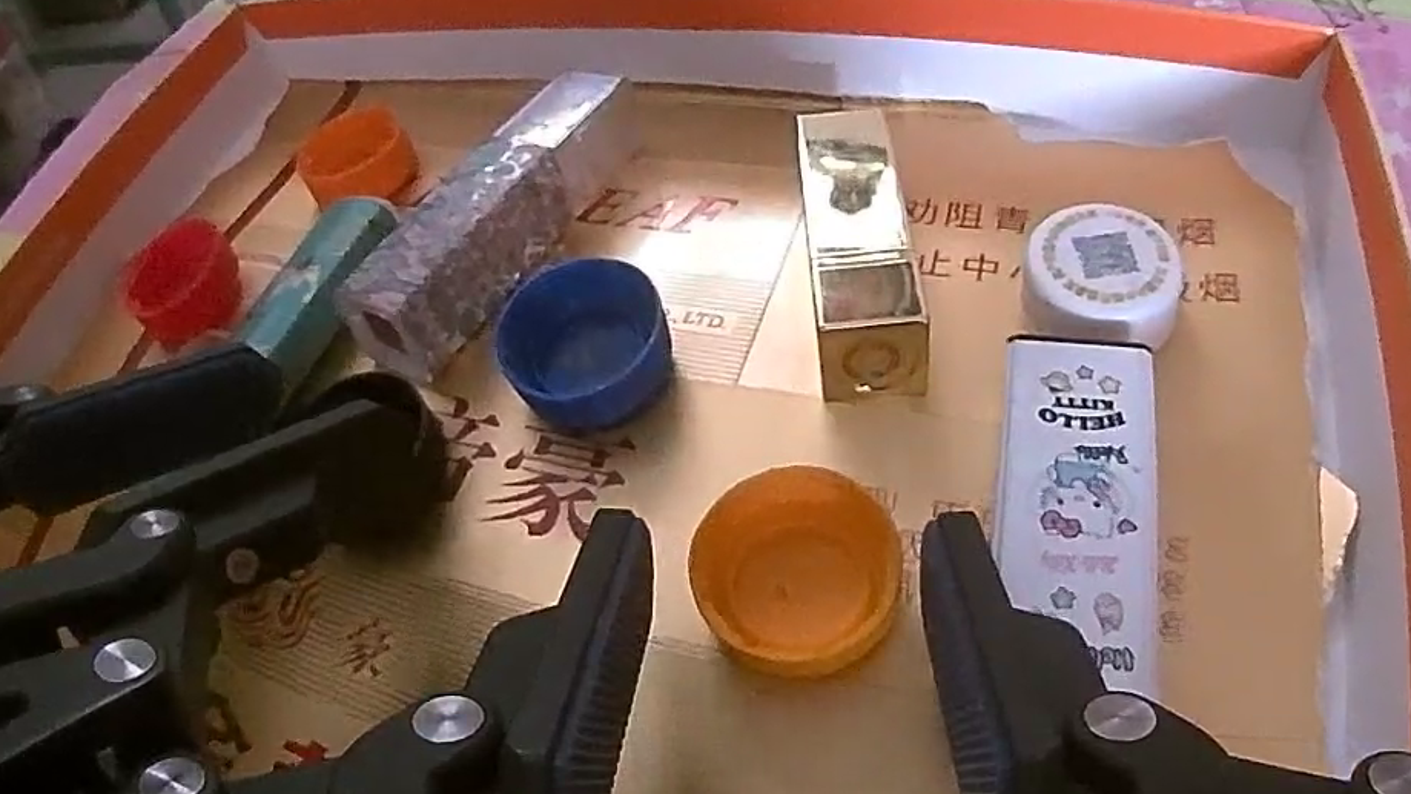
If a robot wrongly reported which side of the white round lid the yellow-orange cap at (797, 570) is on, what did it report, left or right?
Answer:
Right.
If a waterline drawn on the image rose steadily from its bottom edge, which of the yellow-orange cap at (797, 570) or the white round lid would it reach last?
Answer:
The white round lid.
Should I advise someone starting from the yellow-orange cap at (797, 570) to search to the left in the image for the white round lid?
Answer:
No.
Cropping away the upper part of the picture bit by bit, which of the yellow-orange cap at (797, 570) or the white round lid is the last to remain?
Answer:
The yellow-orange cap.
